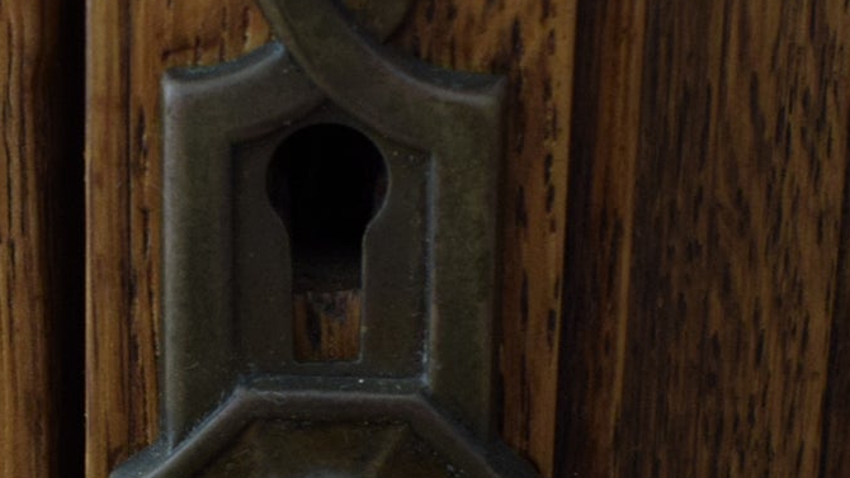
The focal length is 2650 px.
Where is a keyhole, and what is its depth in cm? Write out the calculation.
Location: (326, 231)
Opposite edges: (322, 359), (326, 124)
Size in the image = √((326 - 322)² + (359 - 124)²) = 235 px
Physical size ≈ 1.9 cm
Distance from the camera = focal length · physical size / size in the image = 2650 · 1.9 / 235 = 21.4 cm
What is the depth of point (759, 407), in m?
0.239
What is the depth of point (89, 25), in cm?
21.2
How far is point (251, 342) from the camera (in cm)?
21.4
